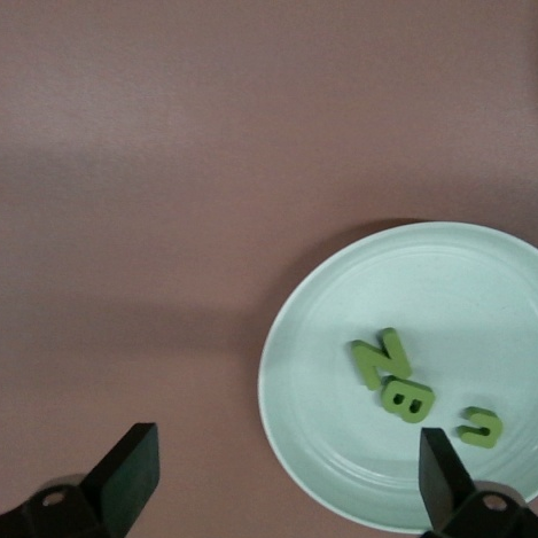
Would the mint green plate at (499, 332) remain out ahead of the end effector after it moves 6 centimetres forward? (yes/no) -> yes
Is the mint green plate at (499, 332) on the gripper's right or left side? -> right
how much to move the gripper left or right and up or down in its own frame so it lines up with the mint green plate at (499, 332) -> right 12.1 centimetres, up 2.1 centimetres
